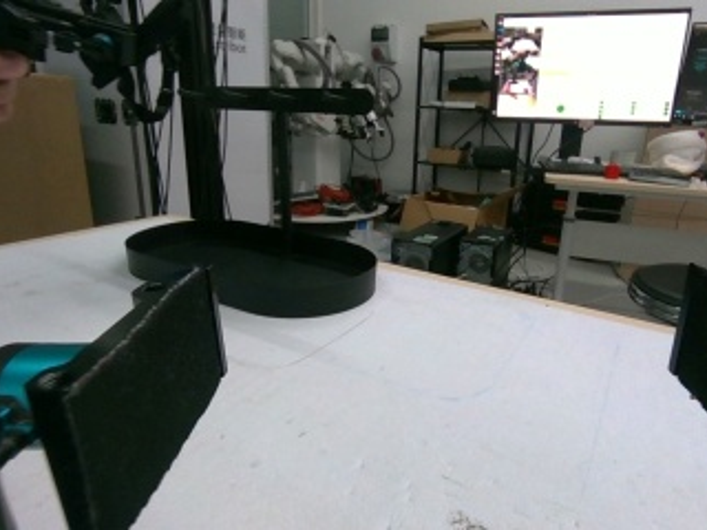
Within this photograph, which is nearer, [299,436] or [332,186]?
[299,436]

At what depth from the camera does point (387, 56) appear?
331.7cm

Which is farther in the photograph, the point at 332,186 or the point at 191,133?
the point at 332,186

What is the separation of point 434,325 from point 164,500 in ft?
0.813

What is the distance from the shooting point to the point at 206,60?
1.351 meters

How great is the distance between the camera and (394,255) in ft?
5.924

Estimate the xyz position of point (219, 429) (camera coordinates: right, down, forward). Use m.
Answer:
(-0.076, 0.095, 0.284)

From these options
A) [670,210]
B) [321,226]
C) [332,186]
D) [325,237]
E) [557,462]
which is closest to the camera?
[557,462]

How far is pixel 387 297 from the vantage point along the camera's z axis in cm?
47.5

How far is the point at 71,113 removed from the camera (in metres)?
1.975

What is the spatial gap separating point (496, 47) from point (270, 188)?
1.659 m

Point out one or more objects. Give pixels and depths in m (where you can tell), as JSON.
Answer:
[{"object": "monitors", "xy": [593, 67], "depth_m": 1.528}, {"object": "tray", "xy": [250, 270]}]

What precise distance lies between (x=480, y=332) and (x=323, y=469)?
20.1 centimetres

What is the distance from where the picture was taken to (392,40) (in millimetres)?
3289

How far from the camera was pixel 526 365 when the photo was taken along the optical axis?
349 mm

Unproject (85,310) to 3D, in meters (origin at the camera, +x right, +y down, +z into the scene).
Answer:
(-0.235, 0.040, 0.443)

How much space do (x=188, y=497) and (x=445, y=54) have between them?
3.450 metres

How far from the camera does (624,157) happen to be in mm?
1606
